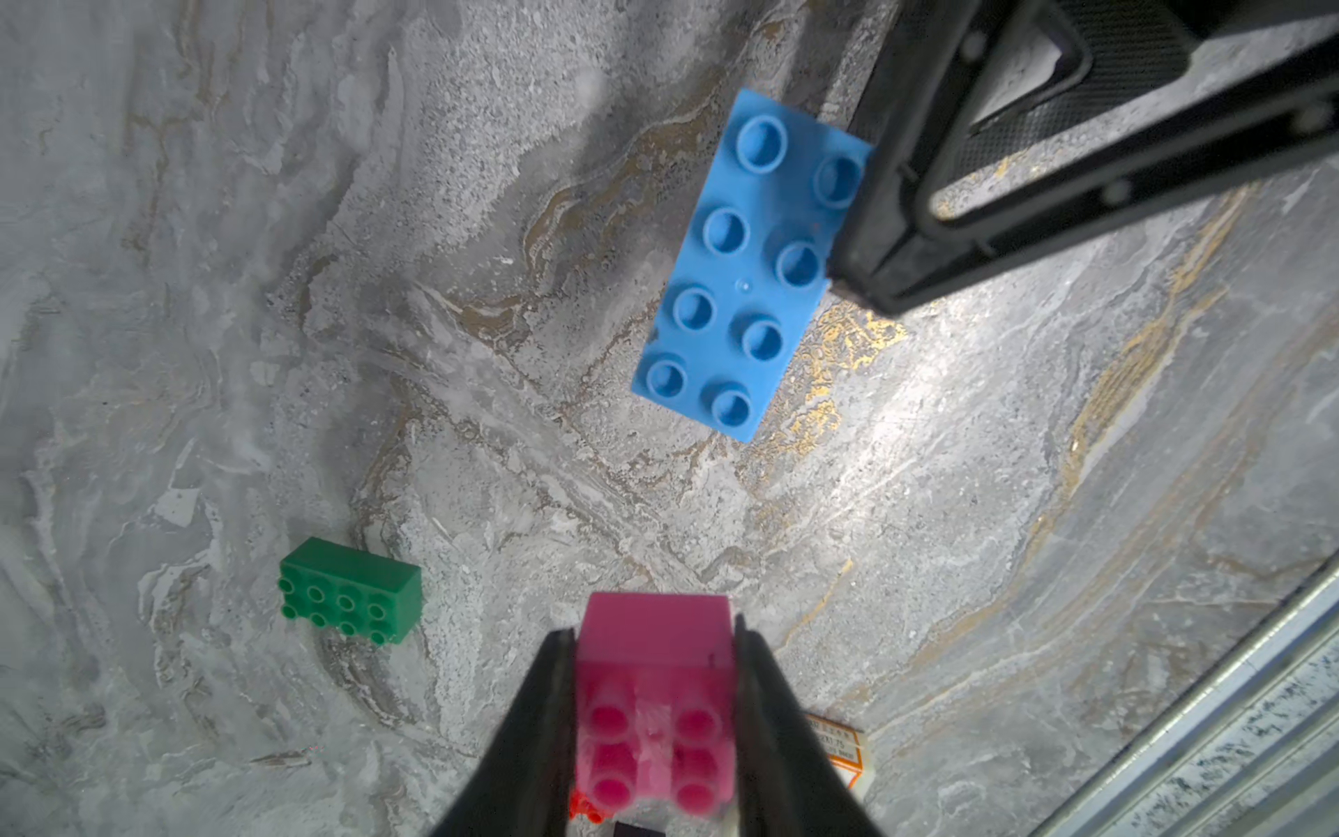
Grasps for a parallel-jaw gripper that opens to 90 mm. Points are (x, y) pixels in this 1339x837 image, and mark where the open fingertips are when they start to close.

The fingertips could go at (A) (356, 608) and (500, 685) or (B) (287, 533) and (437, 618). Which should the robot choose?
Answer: B

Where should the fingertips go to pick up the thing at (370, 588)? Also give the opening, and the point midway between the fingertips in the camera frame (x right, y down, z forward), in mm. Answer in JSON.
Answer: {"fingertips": [[351, 639], [361, 518]], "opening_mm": 81, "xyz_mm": [-161, 93, 248]}

